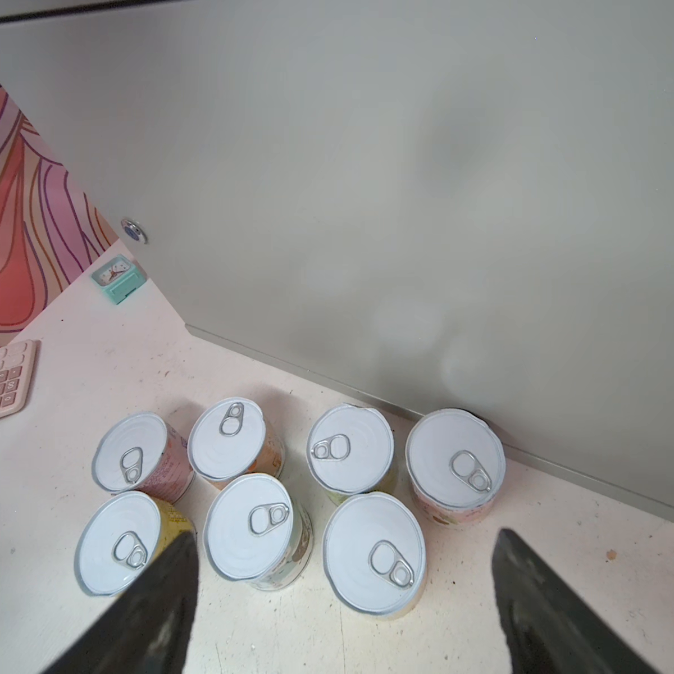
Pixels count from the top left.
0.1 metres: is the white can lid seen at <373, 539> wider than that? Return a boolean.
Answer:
False
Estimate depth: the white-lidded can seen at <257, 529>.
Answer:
0.29 metres
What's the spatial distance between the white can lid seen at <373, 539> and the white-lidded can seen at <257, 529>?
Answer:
0.09 metres
